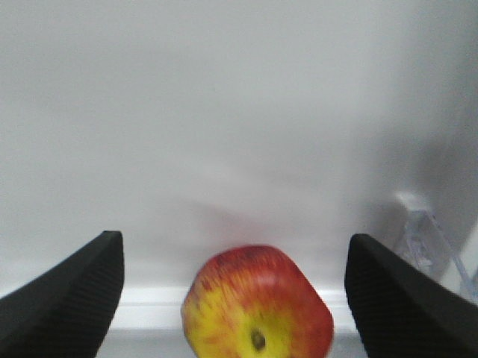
### The fridge at (199, 128) sits on which side of the fingers, left or right?
Left

### From the tips of the fingers, how far forward along the approach axis is the apple at (251, 306)? Answer in cm.
3.3 centimetres

### How far is the apple at (251, 306) laterally from where the fingertips are? Answer in cm.
Right 0.5 centimetres

